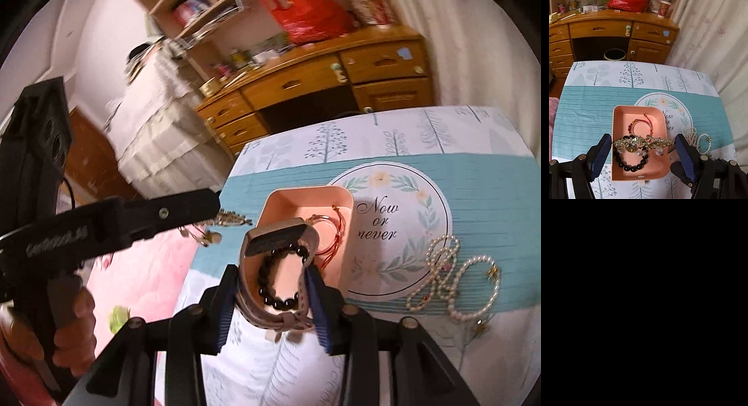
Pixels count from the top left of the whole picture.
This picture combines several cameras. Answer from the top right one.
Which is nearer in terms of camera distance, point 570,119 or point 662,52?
point 570,119

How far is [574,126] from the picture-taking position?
0.239 m

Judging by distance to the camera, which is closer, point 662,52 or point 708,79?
point 708,79

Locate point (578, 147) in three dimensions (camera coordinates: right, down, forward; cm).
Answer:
(-17.6, 11.9, 21.4)

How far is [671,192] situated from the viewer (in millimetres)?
208

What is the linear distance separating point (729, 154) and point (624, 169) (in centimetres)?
40.7

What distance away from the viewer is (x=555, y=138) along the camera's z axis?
202 millimetres

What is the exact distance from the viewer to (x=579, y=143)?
0.721ft

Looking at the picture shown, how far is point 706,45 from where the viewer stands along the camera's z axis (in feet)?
1.564

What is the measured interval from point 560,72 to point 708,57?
1.306 m

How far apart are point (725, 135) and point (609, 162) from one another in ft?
1.440

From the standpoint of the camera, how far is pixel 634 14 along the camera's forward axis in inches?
25.66

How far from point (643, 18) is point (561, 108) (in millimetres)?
763

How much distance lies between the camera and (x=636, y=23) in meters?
0.635

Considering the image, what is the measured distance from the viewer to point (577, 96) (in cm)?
28.5

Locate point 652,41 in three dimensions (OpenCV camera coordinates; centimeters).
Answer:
(3.4, -46.3, 79.0)

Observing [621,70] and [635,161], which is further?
[621,70]
